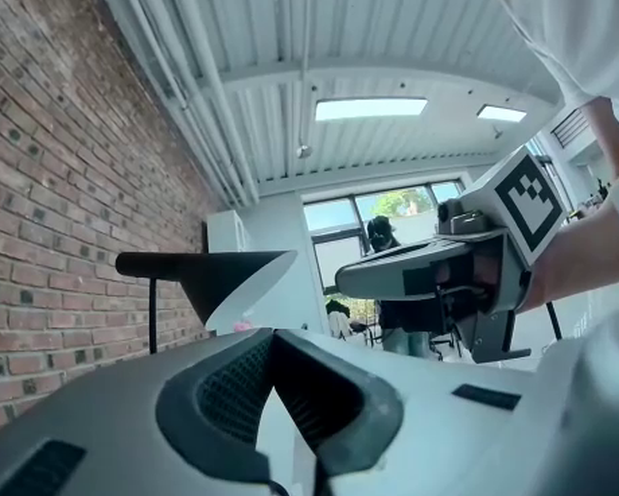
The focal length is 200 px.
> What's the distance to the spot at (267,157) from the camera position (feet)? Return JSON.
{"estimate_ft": 8.5}
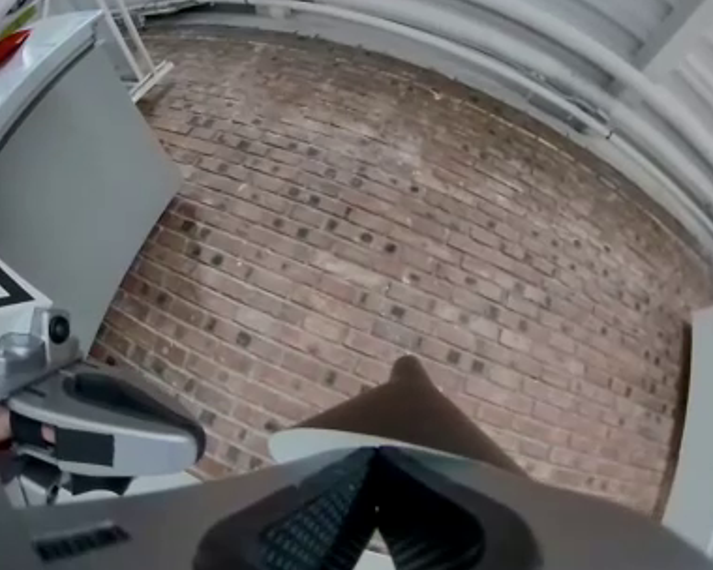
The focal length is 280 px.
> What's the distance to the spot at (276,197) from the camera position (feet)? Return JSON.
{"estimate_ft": 2.9}
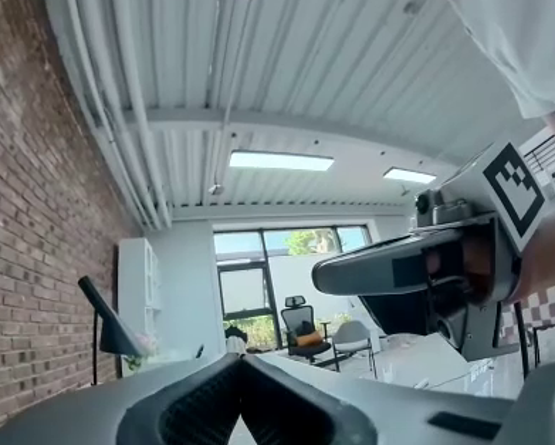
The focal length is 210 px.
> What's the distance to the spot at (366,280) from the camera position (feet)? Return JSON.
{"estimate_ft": 0.5}
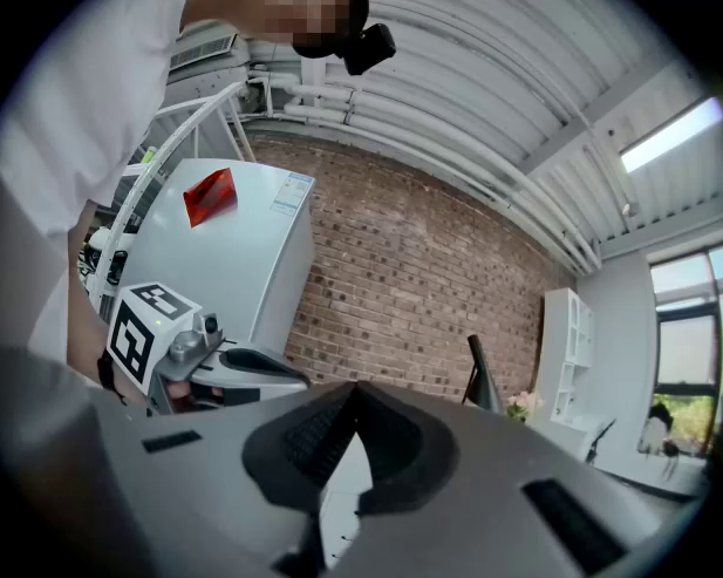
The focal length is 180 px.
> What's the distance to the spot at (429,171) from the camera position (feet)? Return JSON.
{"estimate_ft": 4.4}
